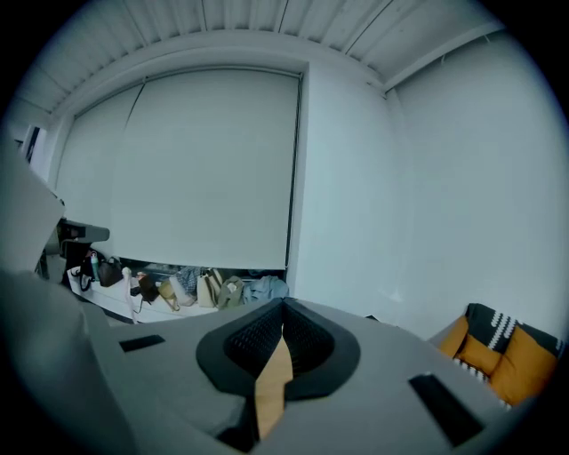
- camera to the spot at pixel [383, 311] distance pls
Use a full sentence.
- The estimated depth of the spot at pixel [383, 311] from the camera is 110.0 cm.
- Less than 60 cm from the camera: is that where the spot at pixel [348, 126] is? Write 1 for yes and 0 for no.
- 0
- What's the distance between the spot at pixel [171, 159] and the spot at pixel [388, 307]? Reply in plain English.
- Straight-line distance, the spot at pixel [171, 159] to the spot at pixel [388, 307]: 242.6 cm.
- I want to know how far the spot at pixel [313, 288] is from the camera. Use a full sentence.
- The distance between the camera and the spot at pixel [313, 288] comes out to 96.1 cm.
